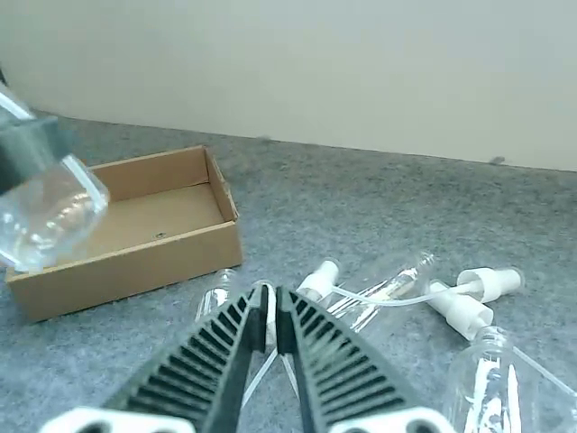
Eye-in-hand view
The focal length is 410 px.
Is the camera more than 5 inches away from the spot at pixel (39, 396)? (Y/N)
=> Y
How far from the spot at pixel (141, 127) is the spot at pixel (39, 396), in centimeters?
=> about 42.7 centimeters
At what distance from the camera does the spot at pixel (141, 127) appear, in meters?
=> about 0.587 meters
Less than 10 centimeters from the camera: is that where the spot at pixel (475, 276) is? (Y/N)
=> N
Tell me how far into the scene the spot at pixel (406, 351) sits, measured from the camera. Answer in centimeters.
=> about 24.6 centimeters
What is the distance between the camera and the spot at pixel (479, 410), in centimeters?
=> about 18.7 centimeters
